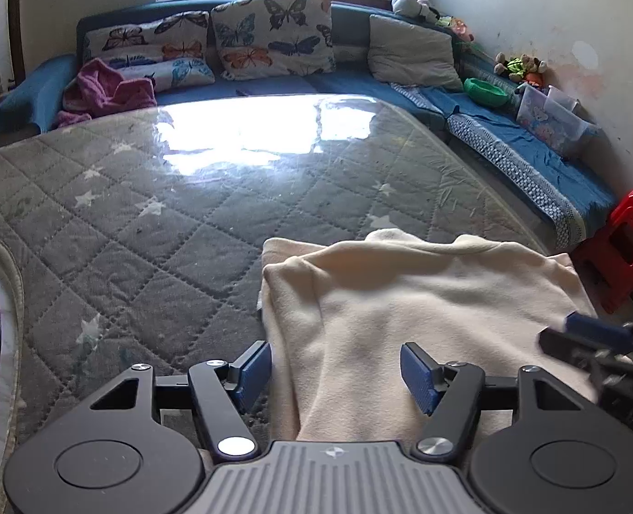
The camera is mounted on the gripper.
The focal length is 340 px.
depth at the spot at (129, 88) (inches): 40.0
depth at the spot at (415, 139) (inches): 16.4
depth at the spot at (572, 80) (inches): 52.9
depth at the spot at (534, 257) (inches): 9.8
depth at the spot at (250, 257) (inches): 9.4
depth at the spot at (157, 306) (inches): 7.9
